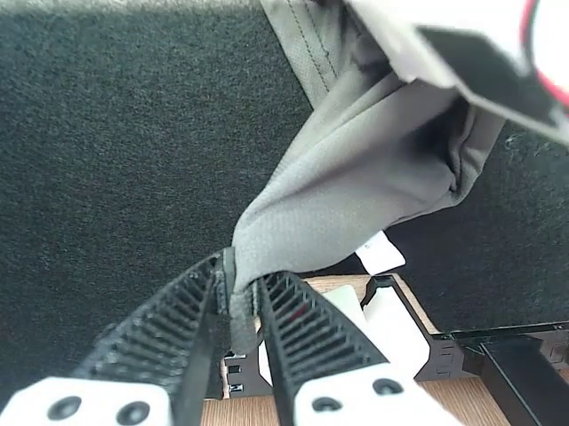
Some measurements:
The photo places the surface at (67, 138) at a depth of 22.8 cm.
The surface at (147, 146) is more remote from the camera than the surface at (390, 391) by 14.6 cm.
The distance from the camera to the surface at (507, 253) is 25.6 cm.
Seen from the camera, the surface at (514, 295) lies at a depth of 26.8 cm.
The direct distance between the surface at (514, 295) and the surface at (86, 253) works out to 27.7 cm.
